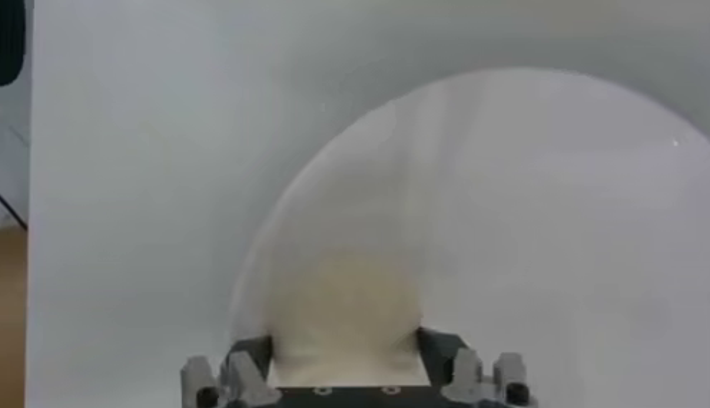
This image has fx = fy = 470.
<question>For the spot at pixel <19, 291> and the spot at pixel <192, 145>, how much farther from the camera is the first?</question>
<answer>The gap is 647mm.</answer>
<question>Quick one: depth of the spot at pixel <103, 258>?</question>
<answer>Close to 234mm.</answer>
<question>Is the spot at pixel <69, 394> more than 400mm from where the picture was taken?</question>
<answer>no</answer>
